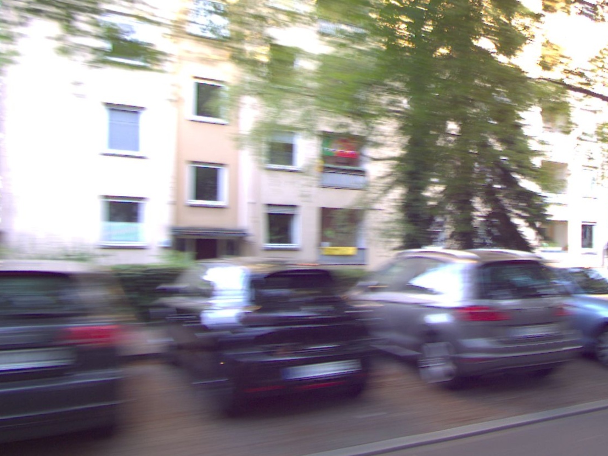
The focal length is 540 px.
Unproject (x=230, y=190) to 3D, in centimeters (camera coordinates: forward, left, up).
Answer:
(1965, 250, 125)

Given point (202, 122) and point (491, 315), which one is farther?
point (202, 122)

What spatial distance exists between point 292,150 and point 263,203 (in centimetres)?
222

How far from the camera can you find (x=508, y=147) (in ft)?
49.0

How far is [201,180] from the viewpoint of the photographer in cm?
2266

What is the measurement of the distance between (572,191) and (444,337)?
23121mm

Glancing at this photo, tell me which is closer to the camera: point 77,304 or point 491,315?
point 77,304

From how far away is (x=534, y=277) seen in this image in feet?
19.4

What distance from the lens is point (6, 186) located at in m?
17.0

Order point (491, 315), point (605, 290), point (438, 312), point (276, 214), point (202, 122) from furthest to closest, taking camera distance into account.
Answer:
point (276, 214) → point (202, 122) → point (605, 290) → point (438, 312) → point (491, 315)

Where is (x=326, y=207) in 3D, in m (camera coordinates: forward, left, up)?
(21.95, -0.94, 0.81)

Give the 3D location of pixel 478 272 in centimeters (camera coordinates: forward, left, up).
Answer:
(580, -195, -47)

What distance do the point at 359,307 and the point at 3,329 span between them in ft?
9.93

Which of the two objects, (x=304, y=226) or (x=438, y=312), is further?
(x=304, y=226)

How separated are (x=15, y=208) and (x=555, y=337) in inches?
627

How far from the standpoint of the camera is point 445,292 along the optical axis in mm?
6007

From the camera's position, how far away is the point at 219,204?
19.5 meters

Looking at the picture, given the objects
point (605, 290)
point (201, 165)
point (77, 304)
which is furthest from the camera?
point (201, 165)

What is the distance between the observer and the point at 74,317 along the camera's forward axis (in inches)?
169

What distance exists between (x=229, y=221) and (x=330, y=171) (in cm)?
419

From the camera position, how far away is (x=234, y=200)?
1967cm

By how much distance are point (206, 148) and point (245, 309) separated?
49.1 feet

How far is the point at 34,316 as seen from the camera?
4124 millimetres
